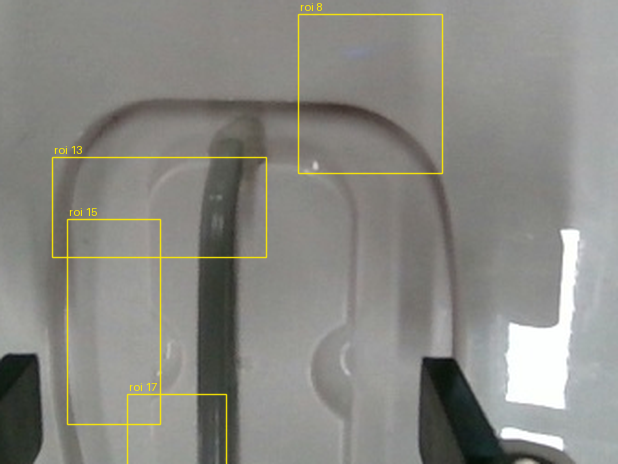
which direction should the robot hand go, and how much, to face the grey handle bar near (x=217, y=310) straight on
left 0.3 cm, up 2.0 cm

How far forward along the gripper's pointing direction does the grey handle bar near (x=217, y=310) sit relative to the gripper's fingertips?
about 0.6 cm

